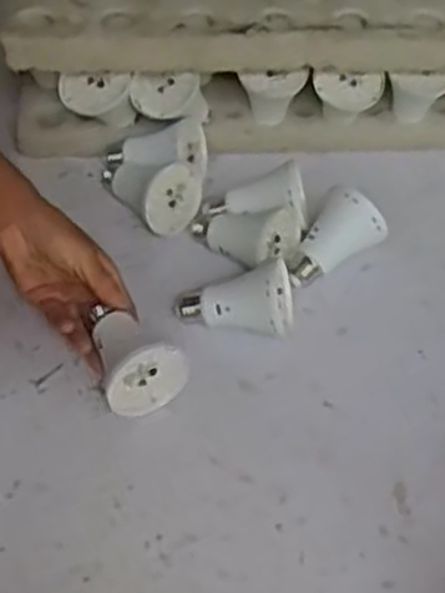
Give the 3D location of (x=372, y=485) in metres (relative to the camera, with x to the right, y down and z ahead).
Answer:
(0.111, 0.140, 0.681)

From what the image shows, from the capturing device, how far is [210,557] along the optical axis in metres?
0.643

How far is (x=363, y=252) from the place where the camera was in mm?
818

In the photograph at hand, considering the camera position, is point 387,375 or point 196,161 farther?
point 196,161

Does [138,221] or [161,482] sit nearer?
[161,482]

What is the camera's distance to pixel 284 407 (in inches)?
28.60

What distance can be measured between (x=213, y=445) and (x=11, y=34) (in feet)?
1.303

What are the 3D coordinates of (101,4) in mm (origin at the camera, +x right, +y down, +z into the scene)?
(-112, -273, 864)

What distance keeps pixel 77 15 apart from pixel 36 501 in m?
0.413

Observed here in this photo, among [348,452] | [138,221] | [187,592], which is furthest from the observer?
[138,221]

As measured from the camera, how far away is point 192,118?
0.857 m

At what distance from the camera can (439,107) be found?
917mm

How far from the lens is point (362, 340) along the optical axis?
766 mm

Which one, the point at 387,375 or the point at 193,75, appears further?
the point at 193,75

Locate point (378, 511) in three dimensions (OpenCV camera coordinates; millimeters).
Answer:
(113, 156, 667)

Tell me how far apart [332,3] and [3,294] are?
1.392ft

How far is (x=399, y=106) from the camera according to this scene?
3.003 ft

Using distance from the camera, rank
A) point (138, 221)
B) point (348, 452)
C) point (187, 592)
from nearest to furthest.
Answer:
point (187, 592)
point (348, 452)
point (138, 221)

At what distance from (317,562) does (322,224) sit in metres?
0.294

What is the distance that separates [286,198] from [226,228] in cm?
6.2

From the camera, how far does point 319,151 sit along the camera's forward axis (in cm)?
94.5

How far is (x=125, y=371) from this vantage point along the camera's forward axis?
0.682m

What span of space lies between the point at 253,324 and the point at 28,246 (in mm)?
194
